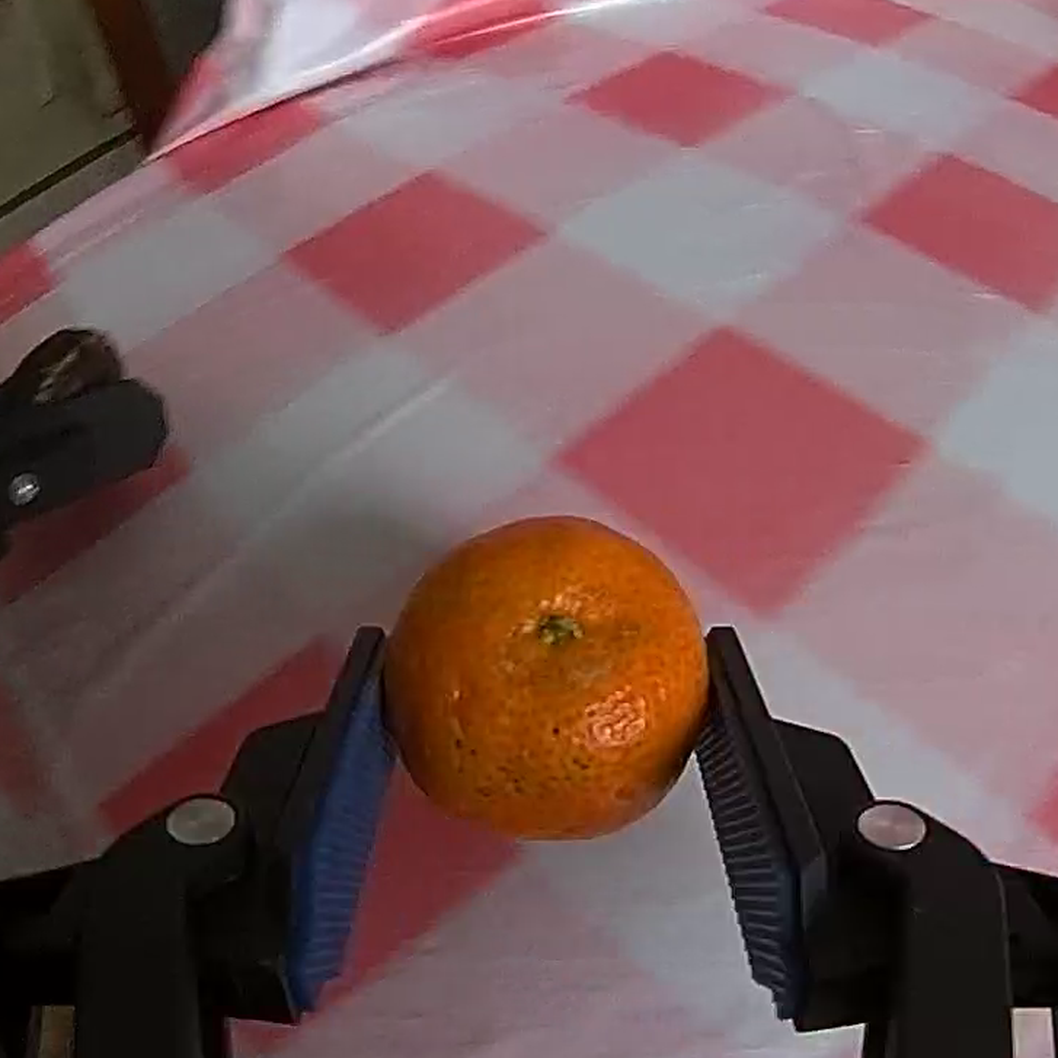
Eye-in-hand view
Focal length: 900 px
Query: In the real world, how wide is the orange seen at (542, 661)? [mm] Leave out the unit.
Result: 39
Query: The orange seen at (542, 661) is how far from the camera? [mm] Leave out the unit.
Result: 98
